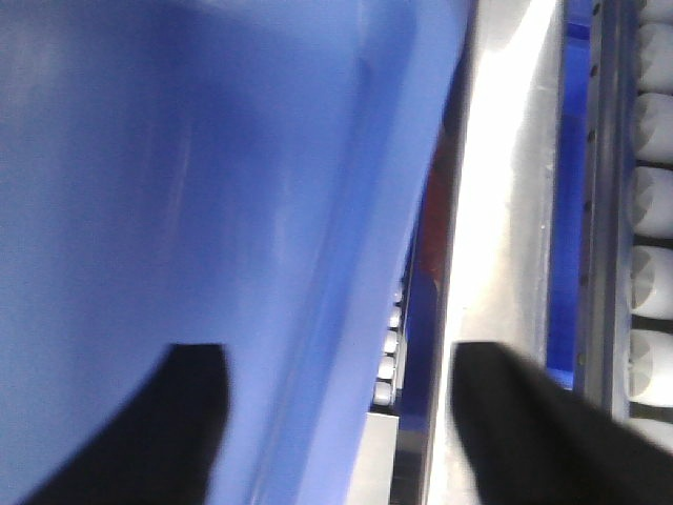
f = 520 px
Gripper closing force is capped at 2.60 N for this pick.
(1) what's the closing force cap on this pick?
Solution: 2.60 N
(2) Estimate the distance from the camera to the bright steel strip at pixel x=504, y=210.
Solution: Roughly 21.6 centimetres.
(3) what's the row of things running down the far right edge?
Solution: White rounded rollers
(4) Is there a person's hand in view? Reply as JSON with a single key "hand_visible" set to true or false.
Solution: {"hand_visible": false}
(5) From the bright steel strip at pixel x=504, y=210, how far is the tray wall at pixel x=210, y=210?
Solution: Roughly 12.0 centimetres.
(6) From where this photo was taken, how far away is the tray wall at pixel x=210, y=210?
Solution: Roughly 21.0 centimetres.
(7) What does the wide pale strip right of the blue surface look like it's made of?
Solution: It looks like bare, shiny metal.
(8) depth from camera for the surface at x=88, y=348
Solution: Roughly 20.1 centimetres.
